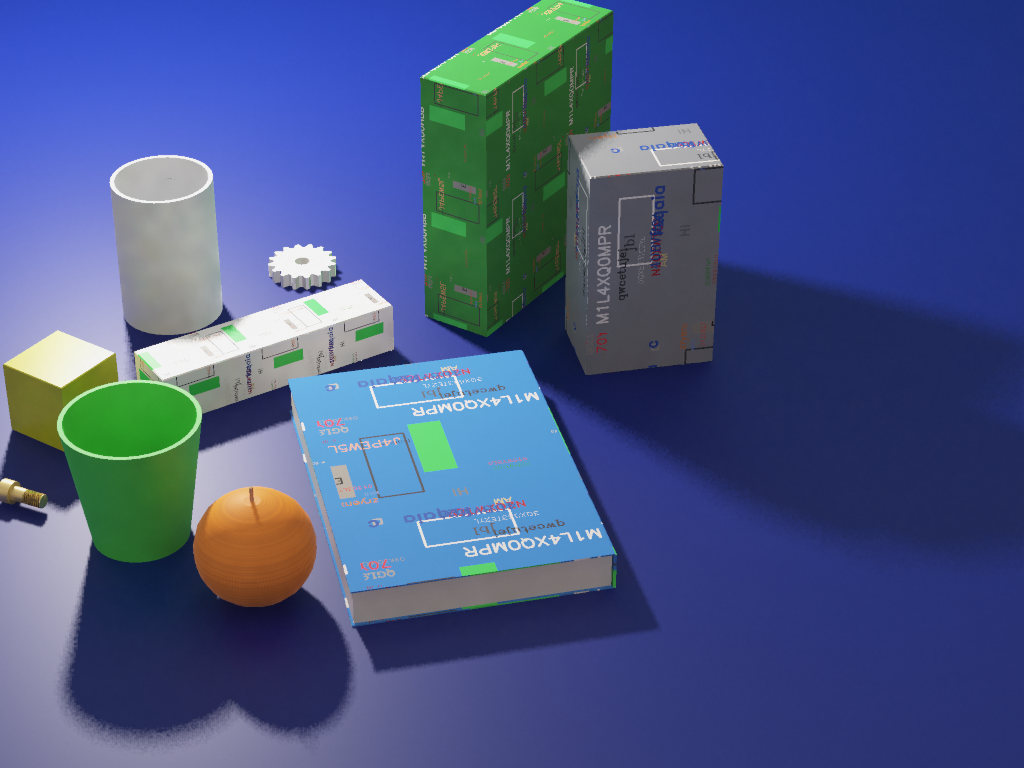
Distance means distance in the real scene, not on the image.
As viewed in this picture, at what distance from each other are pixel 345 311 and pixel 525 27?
0.245 metres

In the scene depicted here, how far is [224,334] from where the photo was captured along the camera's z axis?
5.322ft

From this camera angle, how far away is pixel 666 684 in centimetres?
136.5

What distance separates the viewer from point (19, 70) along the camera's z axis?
207.1cm

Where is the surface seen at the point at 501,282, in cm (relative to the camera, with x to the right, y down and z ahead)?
(-0.8, -7.4, 168.4)

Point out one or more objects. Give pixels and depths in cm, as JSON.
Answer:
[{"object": "cup", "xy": [134, 488], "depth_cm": 142.1}, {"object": "book", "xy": [446, 488], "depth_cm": 148.6}]

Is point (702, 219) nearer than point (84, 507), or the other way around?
point (84, 507)

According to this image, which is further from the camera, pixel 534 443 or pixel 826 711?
pixel 534 443

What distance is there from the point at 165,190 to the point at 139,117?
0.999ft

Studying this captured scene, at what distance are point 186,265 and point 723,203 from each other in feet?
1.492

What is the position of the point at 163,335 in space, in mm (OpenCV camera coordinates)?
(-255, -35, 1693)

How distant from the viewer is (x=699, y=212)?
5.231ft

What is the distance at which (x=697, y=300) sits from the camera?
5.358 feet

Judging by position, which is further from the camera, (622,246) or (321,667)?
(622,246)

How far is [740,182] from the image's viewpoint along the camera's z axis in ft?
6.217

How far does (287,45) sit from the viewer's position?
2.117m

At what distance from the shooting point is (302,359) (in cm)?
163.3

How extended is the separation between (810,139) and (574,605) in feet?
2.195
